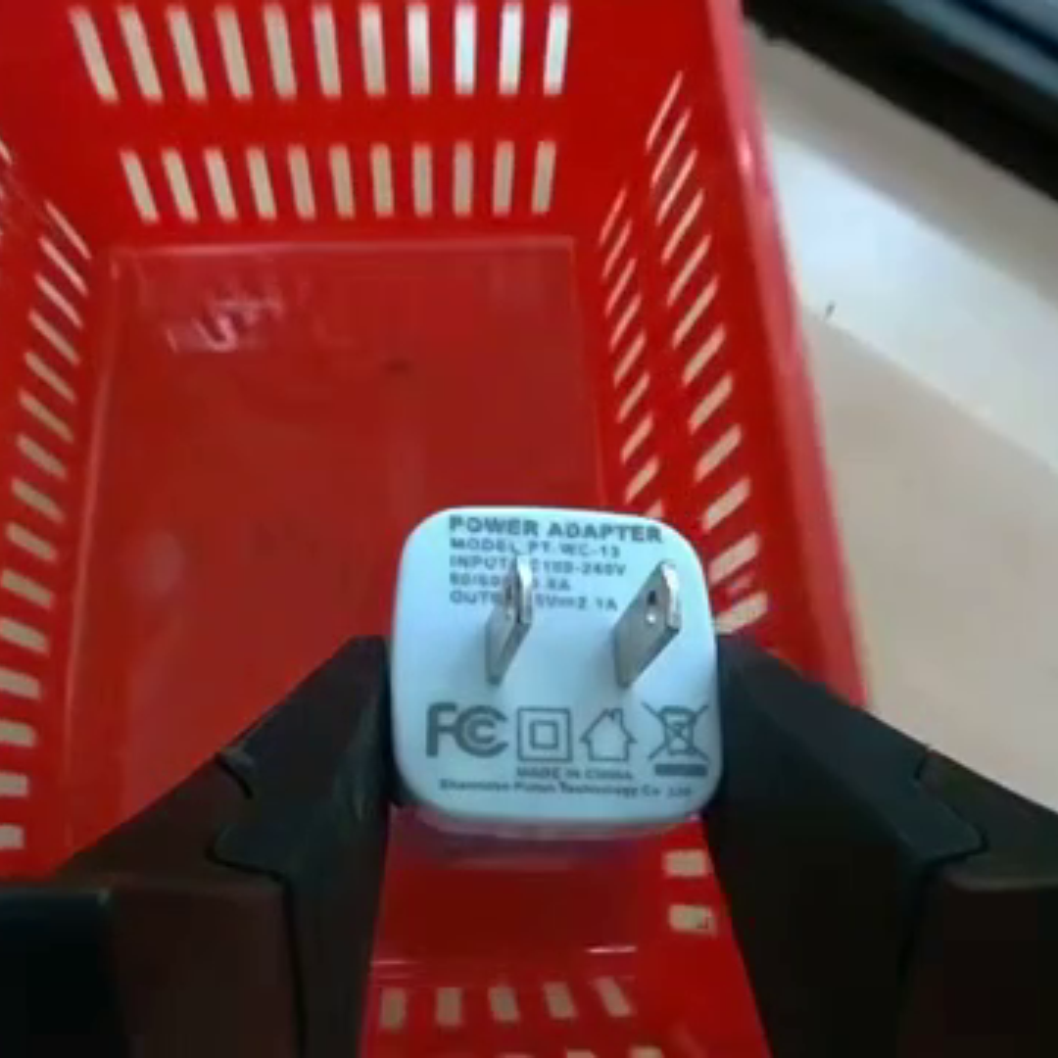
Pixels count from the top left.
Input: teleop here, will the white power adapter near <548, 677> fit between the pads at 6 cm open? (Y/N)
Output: Y.
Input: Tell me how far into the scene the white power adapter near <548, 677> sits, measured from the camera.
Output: 3.7 in.
